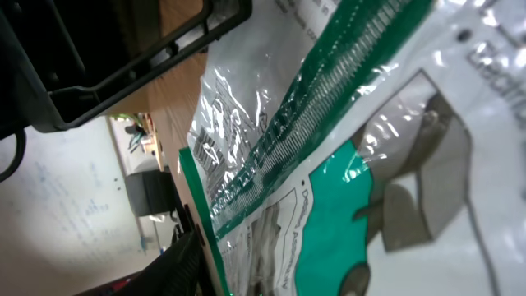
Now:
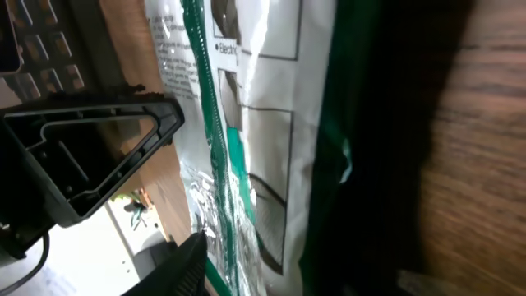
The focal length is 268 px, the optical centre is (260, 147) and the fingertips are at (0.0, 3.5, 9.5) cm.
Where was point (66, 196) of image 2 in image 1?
[47, 86]
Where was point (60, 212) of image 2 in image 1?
[36, 108]
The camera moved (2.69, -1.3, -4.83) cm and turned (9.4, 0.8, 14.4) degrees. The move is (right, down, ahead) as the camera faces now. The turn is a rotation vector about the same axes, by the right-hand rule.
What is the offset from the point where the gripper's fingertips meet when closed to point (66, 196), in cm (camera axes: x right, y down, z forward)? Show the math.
Match in image 1: (47, 86)
Lens distortion: small
Without the rotation = (47, 86) rotated by (-9.4, -0.8, -14.4) degrees = (39, 185)
Parallax in x = 39 − 66 = -27 px
Pixels from centre = 39 − 260 = -221 px
Depth = (focal length × move right − pixels from centre × move ahead) ÷ parallax = (268 × 2.69 − (-221) × (-4.83)) ÷ (-27) = (720.92 − 1067.43) ÷ (-27) = -346.51 ÷ (-27) = 12.8 cm
Right of the camera ≈ -9.4 cm
Down from the camera ≈ 2.4 cm
From the fingertips = (right, down, depth) − fingertips = (-9.4, 2.4, 12.8) − (0.0, 3.5, 9.5) = (-9.4, -1.1, 3.3) cm
Between the fingers? no
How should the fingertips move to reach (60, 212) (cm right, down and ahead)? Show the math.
Match in image 1: (36, 108)
Lens distortion: small
Without the rotation = (36, 108) rotated by (-9.4, -0.8, -14.4) degrees = (31, 210)
Parallax in x = 31 − 60 = -29 px
Pixels from centre = 31 − 260 = -229 px
Depth = (focal length × move right − pixels from centre × move ahead) ÷ parallax = (268 × 2.69 − (-229) × (-4.83)) ÷ (-29) = (720.92 − 1106.07) ÷ (-29) = -385.15 ÷ (-29) = 13.3 cm
Right of the camera ≈ -10.1 cm
Down from the camera ≈ 3.3 cm
From the fingertips = (right, down, depth) − fingertips = (-10.1, 3.3, 13.3) − (0.0, 3.5, 9.5) = (-10.1, -0.2, 3.8) cm
Between the fingers? no
